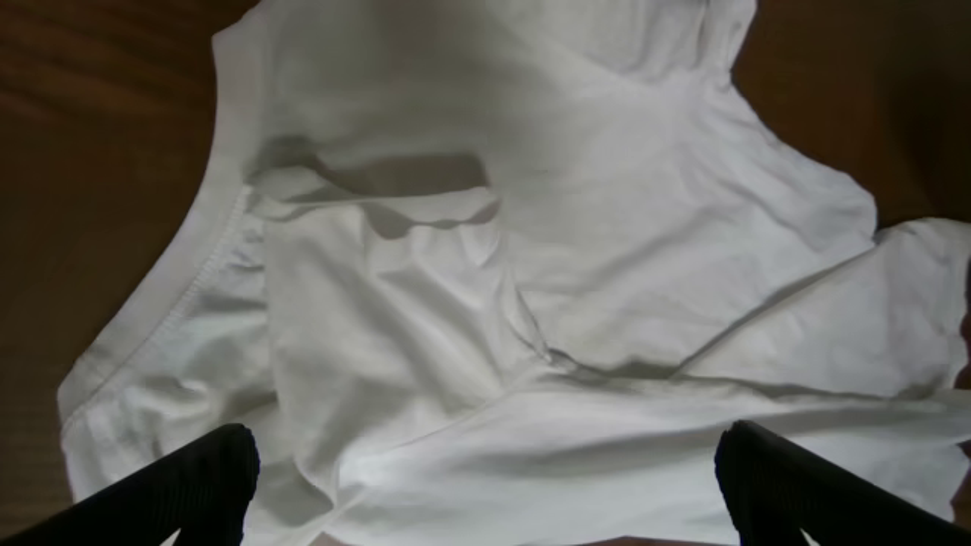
Query: Gripper aimed at the white cloth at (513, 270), within 1 inch? Format: JSON
Result: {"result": false}
Query: how far in front of the tool tip is the white cloth, along the approach
Use inches. Format: JSON
Result: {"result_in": 7.1}
